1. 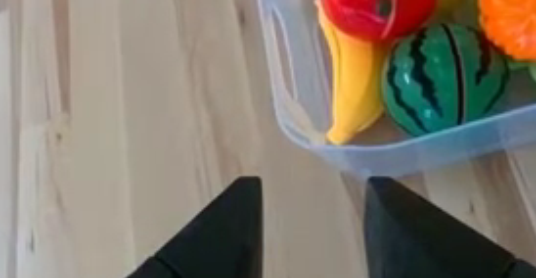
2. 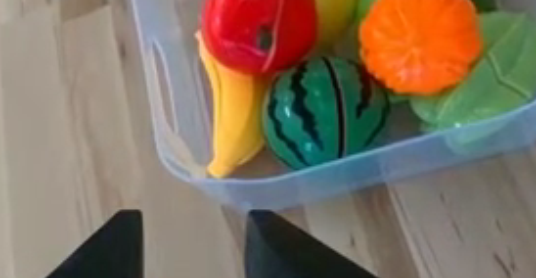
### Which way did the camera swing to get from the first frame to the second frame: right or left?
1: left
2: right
2: right

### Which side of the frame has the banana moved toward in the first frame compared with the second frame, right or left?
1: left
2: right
2: right

